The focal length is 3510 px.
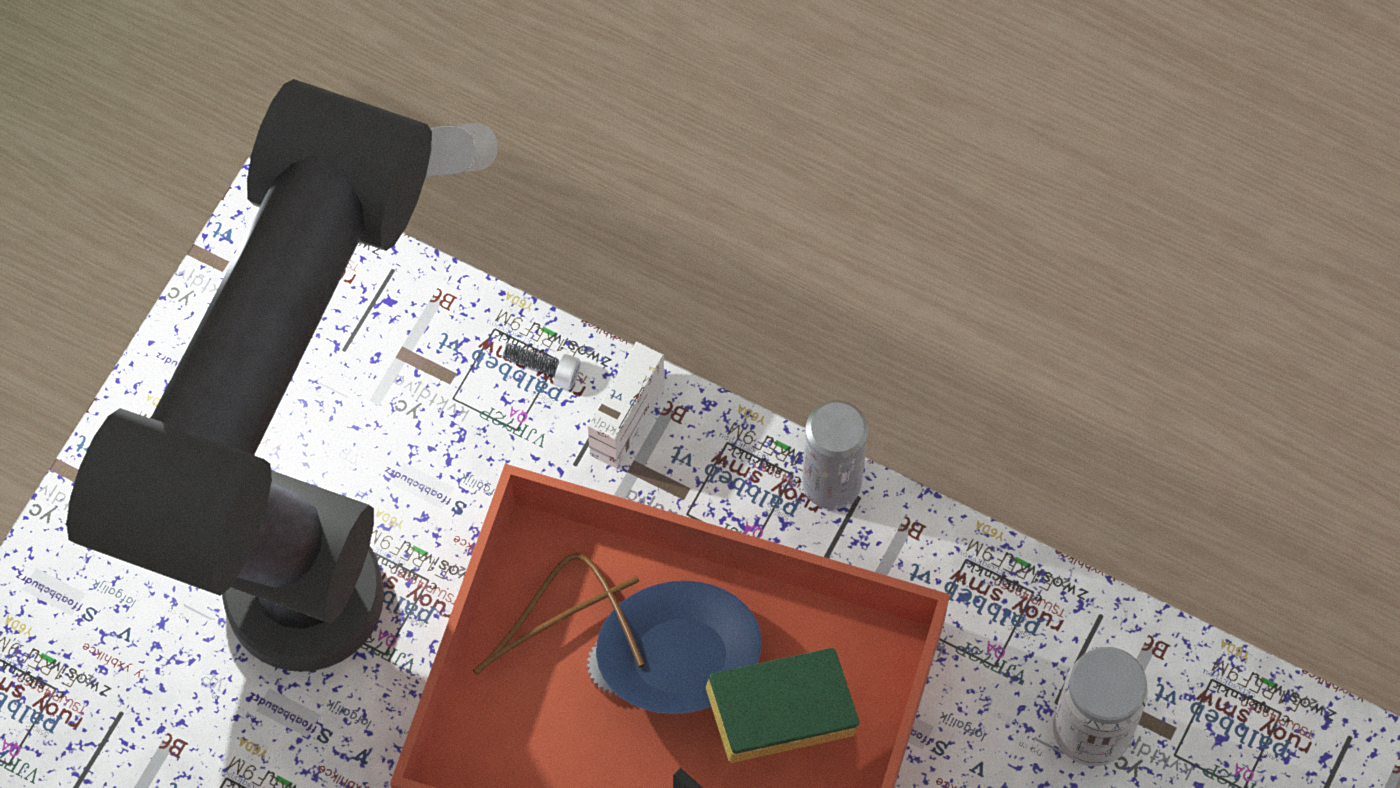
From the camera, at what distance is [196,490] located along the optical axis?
8.175 ft

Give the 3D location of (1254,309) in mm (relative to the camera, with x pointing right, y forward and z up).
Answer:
(633, 4007, 96)

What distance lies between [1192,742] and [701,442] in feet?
1.656

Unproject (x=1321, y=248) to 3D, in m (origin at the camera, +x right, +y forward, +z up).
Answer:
(0.715, 4.036, 0.167)

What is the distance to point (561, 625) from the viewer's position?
3.053 metres

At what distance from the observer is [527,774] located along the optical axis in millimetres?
3002

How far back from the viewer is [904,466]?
12.908 feet

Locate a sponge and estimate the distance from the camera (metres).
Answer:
[782, 705], 2.941 metres

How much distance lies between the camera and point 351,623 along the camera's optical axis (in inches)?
118.88

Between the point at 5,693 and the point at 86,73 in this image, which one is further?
the point at 86,73

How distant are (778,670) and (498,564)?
0.282 m

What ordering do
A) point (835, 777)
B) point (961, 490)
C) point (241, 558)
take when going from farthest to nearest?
point (961, 490) > point (835, 777) > point (241, 558)

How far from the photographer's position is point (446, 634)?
2.974 meters

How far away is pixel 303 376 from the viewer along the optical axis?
10.317 ft

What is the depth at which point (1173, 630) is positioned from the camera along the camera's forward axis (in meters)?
3.054

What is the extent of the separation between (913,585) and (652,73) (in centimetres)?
127.6

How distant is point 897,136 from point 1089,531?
0.530 metres

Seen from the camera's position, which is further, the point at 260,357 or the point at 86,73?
the point at 86,73
